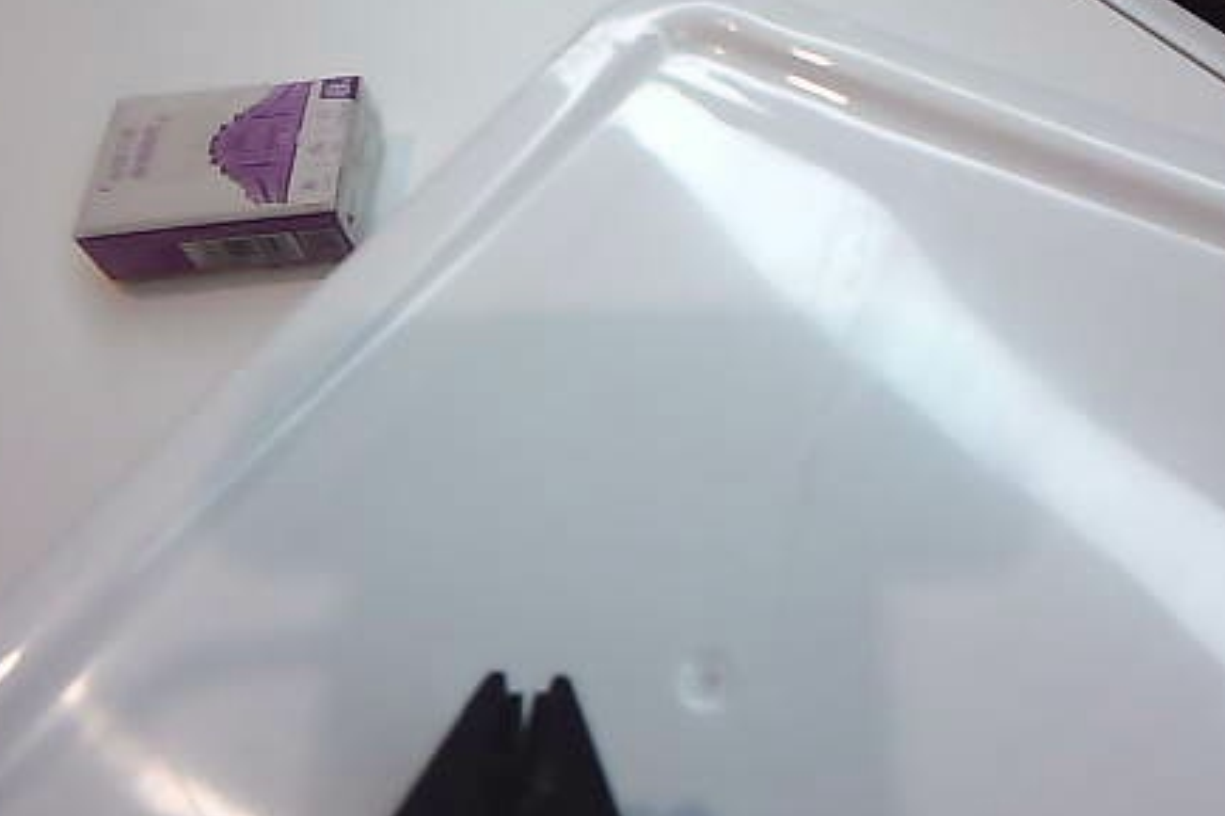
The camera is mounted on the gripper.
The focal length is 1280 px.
measured depth of the purple-and-white box: 14.0 inches
the purple-and-white box size along longest axis: 3.1 inches
